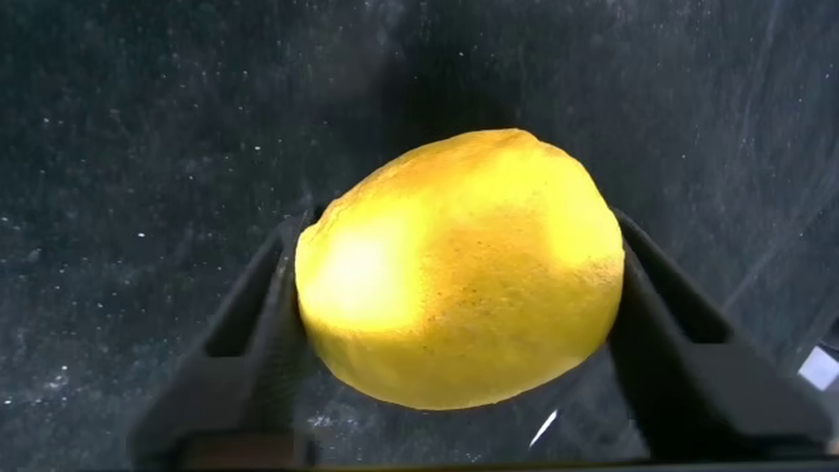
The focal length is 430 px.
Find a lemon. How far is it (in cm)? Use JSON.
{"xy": [459, 264], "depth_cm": 7.5}
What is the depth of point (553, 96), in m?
0.155
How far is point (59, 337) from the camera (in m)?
0.102
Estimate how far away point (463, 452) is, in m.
0.169
